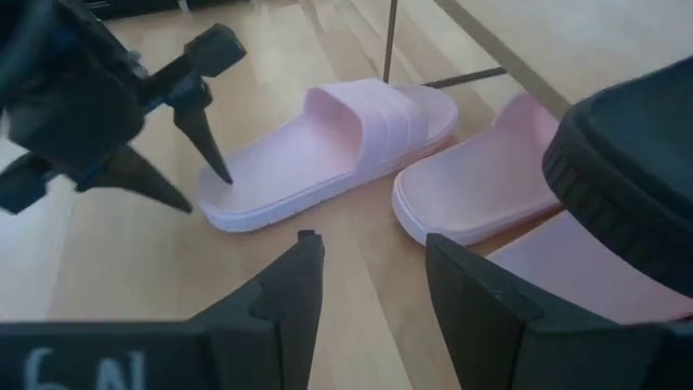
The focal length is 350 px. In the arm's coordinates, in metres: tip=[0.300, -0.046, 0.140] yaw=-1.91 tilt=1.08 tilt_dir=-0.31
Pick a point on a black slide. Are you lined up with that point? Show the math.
Black slide: at (619, 153)
Going straight down, the gripper lands at: (377, 377)
Error right in the image: about 0.065 m
Error up in the image: about 0.013 m
Image right, in the arm's axes = (cos(yaw), sin(yaw)) = (cos(-1.91), sin(-1.91)) = (-0.333, -0.943)
Image up, in the arm's axes = (-sin(yaw), cos(yaw)) = (0.943, -0.333)
Move = error right * image right + error up * image up = 0.065 * (-0.333, -0.943) + 0.013 * (0.943, -0.333) = (-0.009, -0.066) m
Goal = tip + move = (0.300, -0.046) + (-0.009, -0.066) = (0.291, -0.112) m
Distance to move = sqrt((-0.009)^2 + (-0.066)^2) = 0.067 m
Lined up (within 0.02 m)? 0.067 >= 0.02, so no
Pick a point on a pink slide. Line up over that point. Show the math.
Pink slide: at (371, 126)
Going straight down, the gripper lands at: (377, 377)
Error right in the image: about 0.005 m
Error up in the image: about 0.177 m
Image right, in the arm's axes = (cos(yaw), sin(yaw)) = (cos(-1.91), sin(-1.91)) = (-0.333, -0.943)
Image up, in the arm's axes = (-sin(yaw), cos(yaw)) = (0.943, -0.333)
Move = error right * image right + error up * image up = 0.005 * (-0.333, -0.943) + 0.177 * (0.943, -0.333) = (0.165, -0.064) m
Goal = tip + move = (0.300, -0.046) + (0.165, -0.064) = (0.465, -0.110) m
Distance to move = sqrt(0.165^2 + (-0.064)^2) = 0.177 m
Lined up before the move (within 0.02 m)? 0.177 >= 0.02, so no
